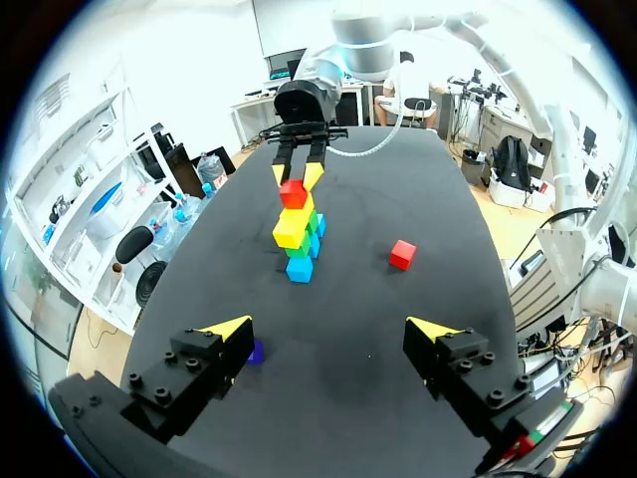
Work out how far point x=436, y=86 is from point x=258, y=223. (Unit: meters)
2.60
Point x=234, y=98 or point x=436, y=86: which one is farther away from the camera?
point x=234, y=98
Camera distance of point x=258, y=223? (Unit: meters)
0.43
How long would a straight line from point x=234, y=98 to point x=253, y=78 be? (Unit: meters)
0.56
Point x=217, y=95 from point x=178, y=150, distance? (Unit: meters)
1.23
Is point x=167, y=203 in front of point x=217, y=95, as seen from the camera?
yes
point x=253, y=78 further than 5.2 m from cam
no
distance camera point x=178, y=150
(Unit: meters)
1.39
